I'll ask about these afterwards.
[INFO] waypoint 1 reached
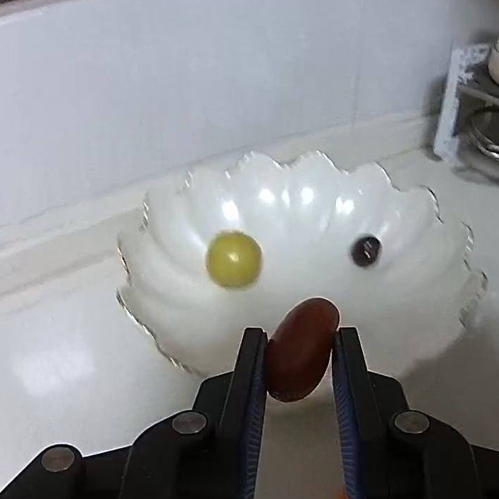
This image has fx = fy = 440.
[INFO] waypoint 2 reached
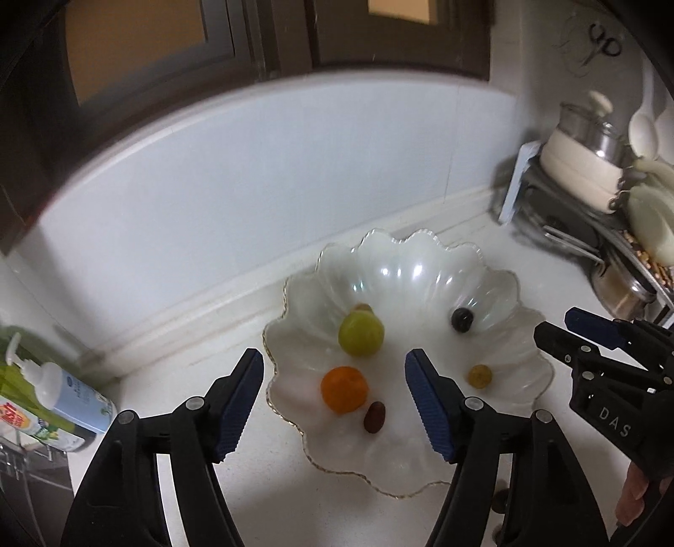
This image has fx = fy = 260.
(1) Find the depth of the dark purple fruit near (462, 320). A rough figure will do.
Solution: Roughly 27 centimetres from the viewpoint.
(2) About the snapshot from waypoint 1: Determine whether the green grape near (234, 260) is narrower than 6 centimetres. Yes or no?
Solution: Yes.
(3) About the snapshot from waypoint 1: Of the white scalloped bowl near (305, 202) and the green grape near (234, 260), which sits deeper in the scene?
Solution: The white scalloped bowl lies farther out.
